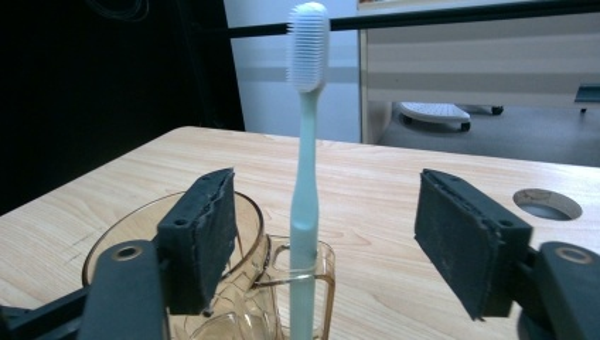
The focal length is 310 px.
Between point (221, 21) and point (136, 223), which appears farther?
point (221, 21)

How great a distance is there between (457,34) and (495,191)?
113.5 centimetres

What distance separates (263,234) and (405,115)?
2153 mm

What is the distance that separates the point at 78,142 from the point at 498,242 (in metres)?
1.431

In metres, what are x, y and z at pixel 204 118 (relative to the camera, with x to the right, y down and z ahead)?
(-0.493, -0.267, 1.596)

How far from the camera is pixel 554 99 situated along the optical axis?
117.1cm

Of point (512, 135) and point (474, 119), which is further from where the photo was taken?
point (474, 119)

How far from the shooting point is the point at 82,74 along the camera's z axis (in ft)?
3.790

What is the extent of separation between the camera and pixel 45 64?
1050mm

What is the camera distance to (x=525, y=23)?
43.04 inches

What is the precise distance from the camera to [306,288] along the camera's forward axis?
0.143m

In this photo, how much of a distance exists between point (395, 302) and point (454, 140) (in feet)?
5.695

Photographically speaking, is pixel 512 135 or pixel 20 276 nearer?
pixel 20 276

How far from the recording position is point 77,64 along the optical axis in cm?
113.2

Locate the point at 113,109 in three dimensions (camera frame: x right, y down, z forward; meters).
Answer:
(-0.772, -0.250, 1.273)

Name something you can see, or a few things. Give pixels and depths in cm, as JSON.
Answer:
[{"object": "pale toothbrush", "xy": [304, 142], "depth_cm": 12.2}]

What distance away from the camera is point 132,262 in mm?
61

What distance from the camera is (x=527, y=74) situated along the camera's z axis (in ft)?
3.833
